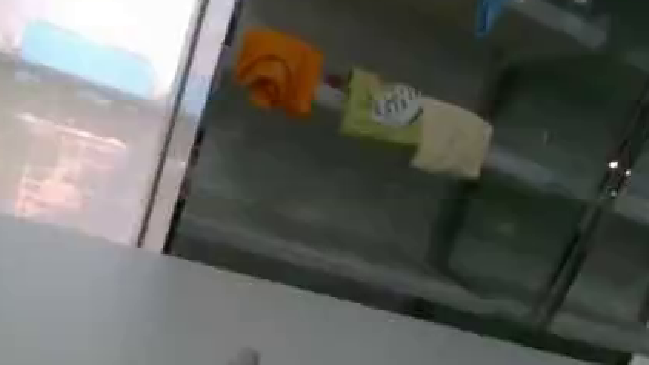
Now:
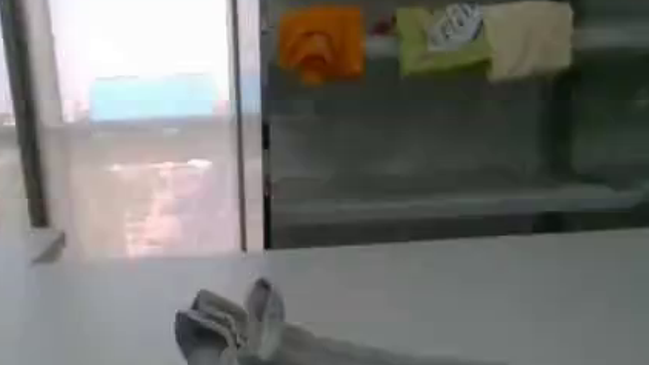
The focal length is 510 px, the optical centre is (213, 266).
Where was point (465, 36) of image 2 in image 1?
[403, 116]
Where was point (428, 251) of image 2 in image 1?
[325, 306]
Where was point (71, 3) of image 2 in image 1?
out of view
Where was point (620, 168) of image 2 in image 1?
[485, 279]
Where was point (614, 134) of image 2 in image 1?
[489, 249]
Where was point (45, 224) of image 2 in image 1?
out of view
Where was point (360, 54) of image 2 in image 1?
[310, 97]
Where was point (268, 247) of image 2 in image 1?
[167, 251]
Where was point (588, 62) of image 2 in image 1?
[487, 180]
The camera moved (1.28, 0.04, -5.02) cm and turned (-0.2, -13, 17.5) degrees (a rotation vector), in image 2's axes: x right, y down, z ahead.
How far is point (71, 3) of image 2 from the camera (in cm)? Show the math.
Same point in image 1: out of view, so can't triangulate
Depth by eye ≈ 159.5 cm
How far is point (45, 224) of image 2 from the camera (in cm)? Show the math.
Same point in image 1: out of view, so can't triangulate
Depth by eye ≈ 177.8 cm
